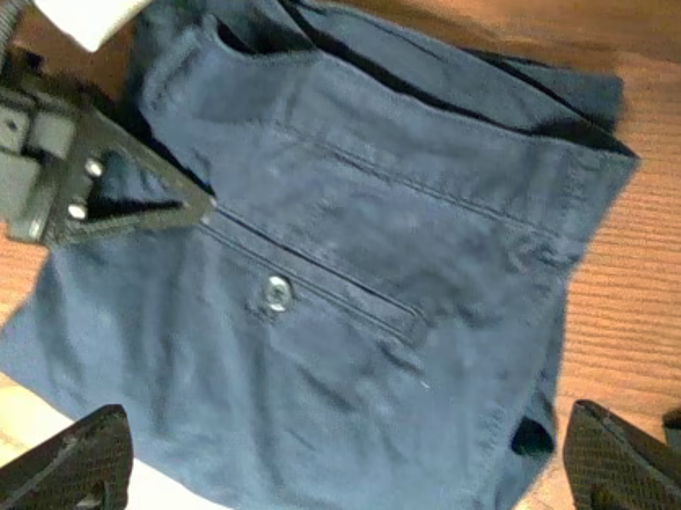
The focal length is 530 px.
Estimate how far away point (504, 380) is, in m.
0.249
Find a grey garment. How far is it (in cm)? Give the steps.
Position in the image: (318, 336)
Opposite edges: (242, 509), (383, 22)
Size in the image = √((383 - 242)² + (509 - 22)²) = 507 px
Actual size ≈ 26.1 cm
Distance from the camera = focal length × actual size / size in the image = 530 × 26.1 / 507 = 27.3 cm
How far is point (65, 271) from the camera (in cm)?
26.7
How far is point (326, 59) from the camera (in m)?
0.247
